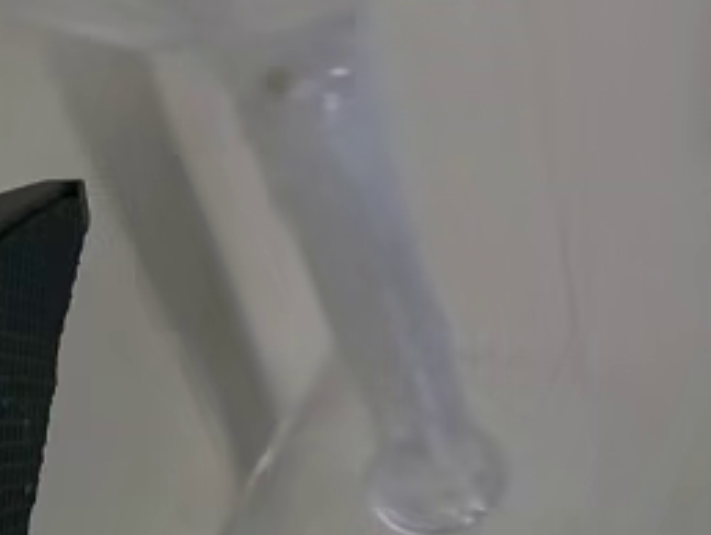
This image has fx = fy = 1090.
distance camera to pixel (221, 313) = 15.7 centimeters.
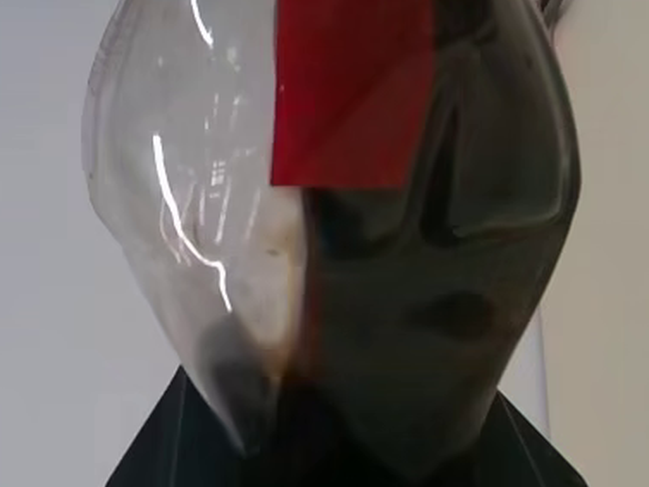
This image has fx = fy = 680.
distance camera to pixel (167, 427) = 7.0 centimeters.
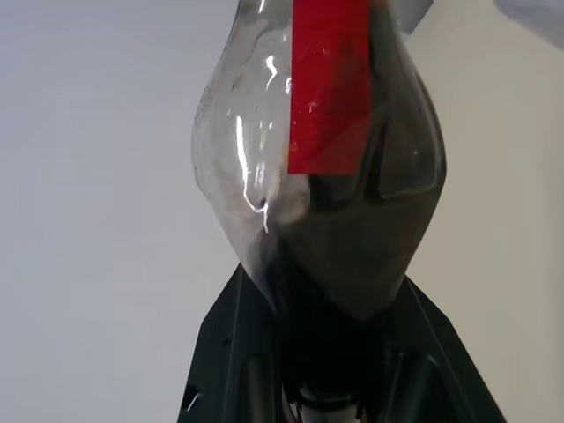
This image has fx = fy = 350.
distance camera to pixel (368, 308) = 6.4 centimeters.
